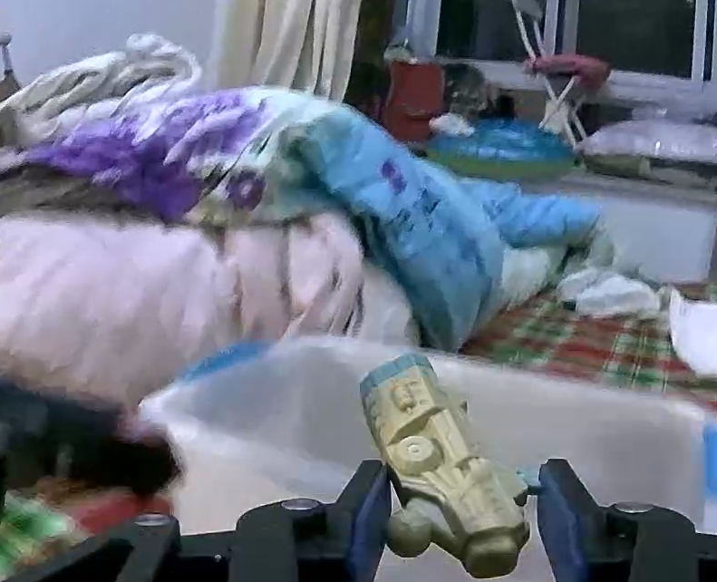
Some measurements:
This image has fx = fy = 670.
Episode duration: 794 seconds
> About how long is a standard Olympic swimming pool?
A standard Olympic swimming pool is 50 meters long.
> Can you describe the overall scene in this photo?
This looks like a lived-in room with rumpled bedding piled up, curtains and a window in the background. A red and green plaid covering lies beneath the bedding. In the foreground, dark gripper jaws are positioned over a whitish plastic bin.
> I'd like to know which is nearer the camera: the spot at pixel [117, 198] or the spot at pixel [540, 256].
spot at pixel [117, 198]
> Out of the spot at pixel [595, 145] and the spot at pixel [179, 73], which one is the farther away?
spot at pixel [595, 145]
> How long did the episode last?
The episode lasted 794 seconds.
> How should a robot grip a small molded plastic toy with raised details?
Firmly but gently, around its solid body.
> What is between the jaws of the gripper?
A yellowish-tan plastic toy with a blue-green end is between the jaws.
> Of the spot at pixel [687, 76] and the point at [446, 472], which sits deeper in the scene?
spot at pixel [687, 76]
